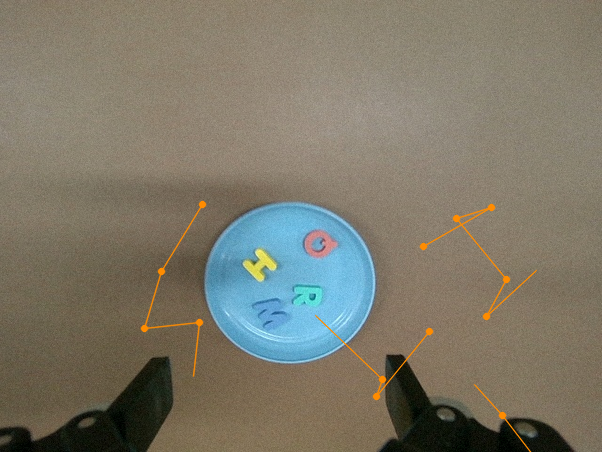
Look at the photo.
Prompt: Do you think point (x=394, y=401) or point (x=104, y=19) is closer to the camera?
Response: Point (x=394, y=401)

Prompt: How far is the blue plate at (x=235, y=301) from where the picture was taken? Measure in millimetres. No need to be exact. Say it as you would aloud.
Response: Four hundred forty-four millimetres

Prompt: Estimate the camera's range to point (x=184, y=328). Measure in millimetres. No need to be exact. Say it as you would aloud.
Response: Four hundred fifty-four millimetres

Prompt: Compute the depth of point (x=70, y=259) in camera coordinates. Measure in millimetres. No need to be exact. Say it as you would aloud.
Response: Four hundred thirty-two millimetres

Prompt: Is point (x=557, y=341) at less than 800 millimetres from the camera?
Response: Yep

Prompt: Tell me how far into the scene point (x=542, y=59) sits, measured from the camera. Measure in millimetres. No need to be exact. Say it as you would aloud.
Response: Three hundred ninety-six millimetres

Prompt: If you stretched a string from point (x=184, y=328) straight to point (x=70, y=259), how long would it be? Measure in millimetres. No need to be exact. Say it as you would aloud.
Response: One hundred sixty millimetres

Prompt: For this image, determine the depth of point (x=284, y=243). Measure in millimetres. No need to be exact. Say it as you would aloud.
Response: Four hundred thirty-one millimetres

